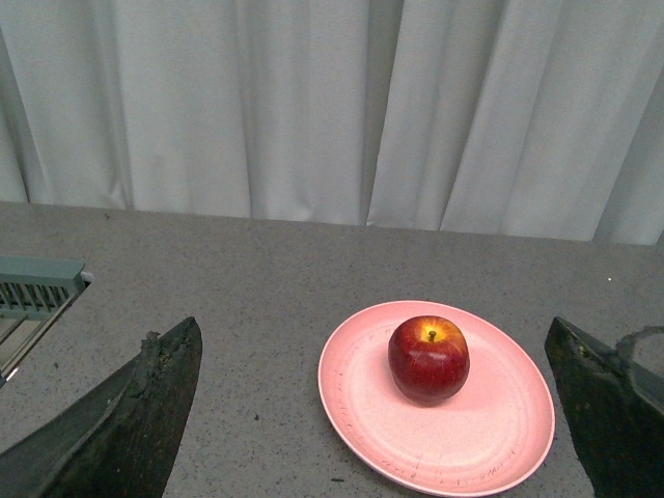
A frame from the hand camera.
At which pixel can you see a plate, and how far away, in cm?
<489, 436>, 38.1 cm
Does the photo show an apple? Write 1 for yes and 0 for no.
1
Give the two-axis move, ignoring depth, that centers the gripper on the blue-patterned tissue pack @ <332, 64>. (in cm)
no blue-patterned tissue pack visible
